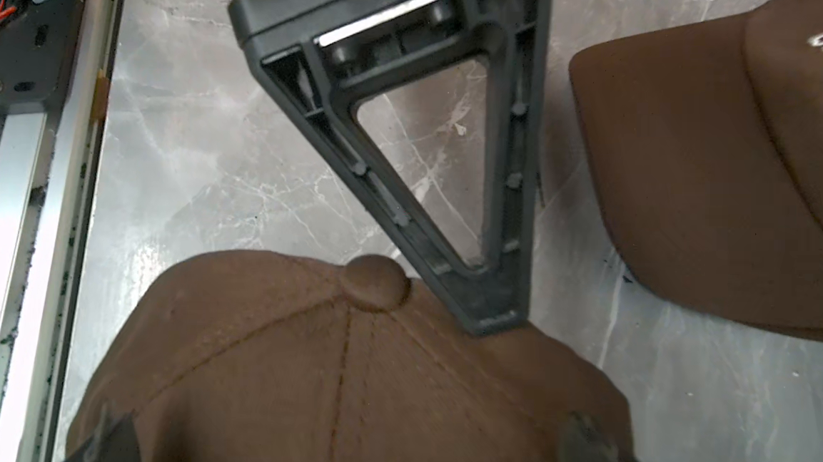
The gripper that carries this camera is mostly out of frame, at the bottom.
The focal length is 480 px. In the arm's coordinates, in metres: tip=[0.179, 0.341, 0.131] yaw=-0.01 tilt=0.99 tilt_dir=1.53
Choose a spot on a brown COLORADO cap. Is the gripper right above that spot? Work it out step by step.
Brown COLORADO cap: pixel (791, 164)
Spot straight below the gripper: (334, 455)
Gap right in the image ≈ 0.200 m
Gap up in the image ≈ 0.107 m
Image right, in the arm's axes = (cos(yaw), sin(yaw)) = (cos(-0.01), sin(-0.01)) = (1.000, -0.010)
Image up, in the arm's axes = (-sin(yaw), cos(yaw)) = (0.010, 1.000)
Move = gap right × image right + gap up × image up = 0.200 × (1.000, -0.010) + 0.107 × (0.010, 1.000) = (0.201, 0.105) m
Target = tip + move = (0.179, 0.341) + (0.201, 0.105) = (0.380, 0.446) m
Distance to move = √(0.201² + 0.105²) = 0.227 m
Lined up (within 0.02 m)? 0.227 ≥ 0.02, so no
